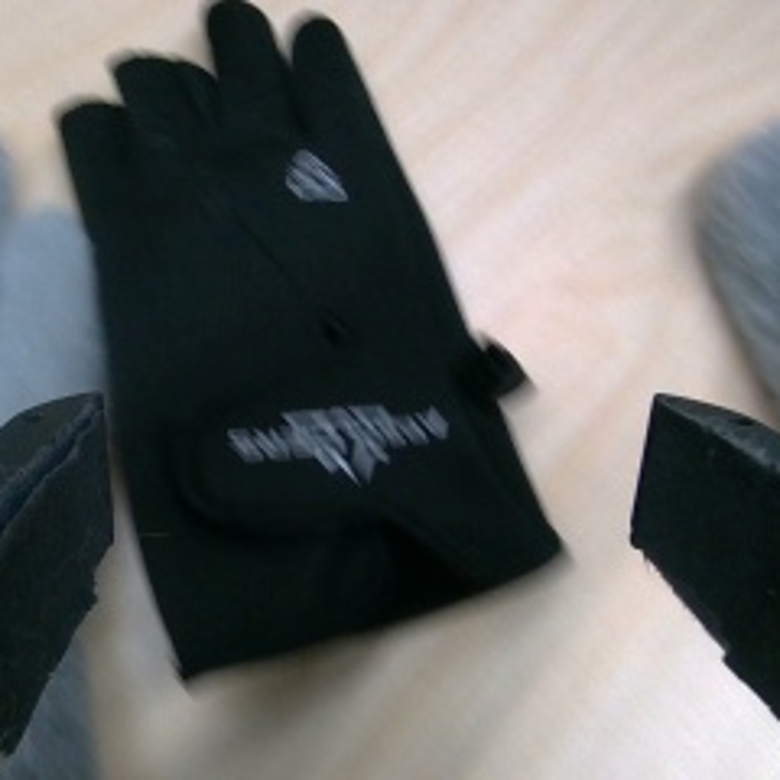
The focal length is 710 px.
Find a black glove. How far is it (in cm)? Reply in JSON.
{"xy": [333, 502], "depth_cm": 14.9}
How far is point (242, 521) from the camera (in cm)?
14.2
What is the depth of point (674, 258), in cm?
20.2
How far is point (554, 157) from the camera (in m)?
0.222
